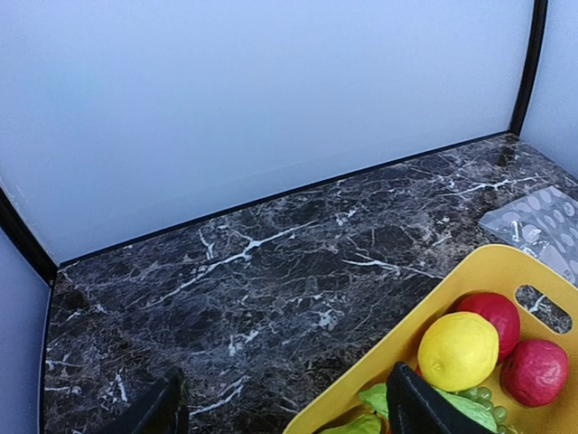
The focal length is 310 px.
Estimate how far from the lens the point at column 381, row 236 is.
About 444mm.
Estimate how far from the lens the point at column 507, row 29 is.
About 497mm.
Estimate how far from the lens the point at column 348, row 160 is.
About 574mm.
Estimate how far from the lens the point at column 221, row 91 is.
About 420mm.
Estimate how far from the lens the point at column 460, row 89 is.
About 559mm.
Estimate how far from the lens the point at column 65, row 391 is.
About 288mm.
